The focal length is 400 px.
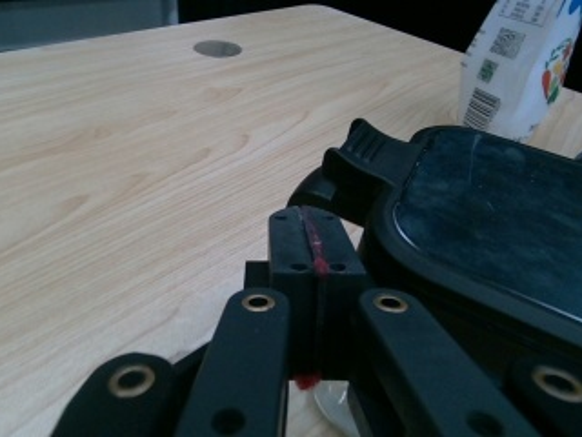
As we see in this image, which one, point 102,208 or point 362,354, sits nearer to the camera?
point 362,354

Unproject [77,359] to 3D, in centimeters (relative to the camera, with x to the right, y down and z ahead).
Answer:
(-8.0, 5.3, 14.2)

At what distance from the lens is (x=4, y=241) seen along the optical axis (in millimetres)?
178

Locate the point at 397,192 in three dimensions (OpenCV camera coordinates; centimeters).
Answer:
(2.5, -0.6, 9.4)

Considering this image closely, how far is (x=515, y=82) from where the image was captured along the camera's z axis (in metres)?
0.255

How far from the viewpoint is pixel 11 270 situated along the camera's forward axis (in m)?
0.167

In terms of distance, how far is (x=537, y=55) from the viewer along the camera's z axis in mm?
244

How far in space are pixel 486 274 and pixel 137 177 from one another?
0.201 metres

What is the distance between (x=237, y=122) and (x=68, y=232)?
0.147 metres

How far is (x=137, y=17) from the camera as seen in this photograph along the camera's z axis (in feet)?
4.718

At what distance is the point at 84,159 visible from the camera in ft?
0.767

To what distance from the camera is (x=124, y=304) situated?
0.163 meters

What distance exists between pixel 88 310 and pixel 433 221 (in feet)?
0.460

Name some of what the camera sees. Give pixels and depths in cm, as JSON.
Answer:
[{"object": "lid", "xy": [515, 226], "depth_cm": 8.7}]

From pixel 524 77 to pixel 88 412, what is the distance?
0.935ft

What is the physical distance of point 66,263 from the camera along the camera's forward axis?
0.572ft

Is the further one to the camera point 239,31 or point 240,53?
point 239,31

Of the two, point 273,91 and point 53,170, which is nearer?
point 53,170
